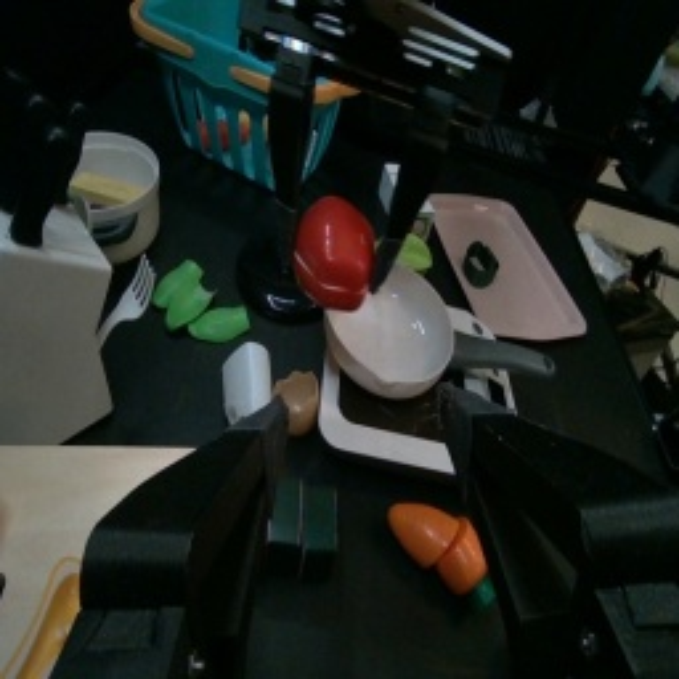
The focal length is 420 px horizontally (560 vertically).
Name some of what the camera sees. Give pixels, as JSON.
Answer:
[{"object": "apple", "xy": [332, 247]}, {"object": "pan", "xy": [393, 340]}]

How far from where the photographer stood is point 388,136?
2.240 ft

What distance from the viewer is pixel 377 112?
0.680 meters
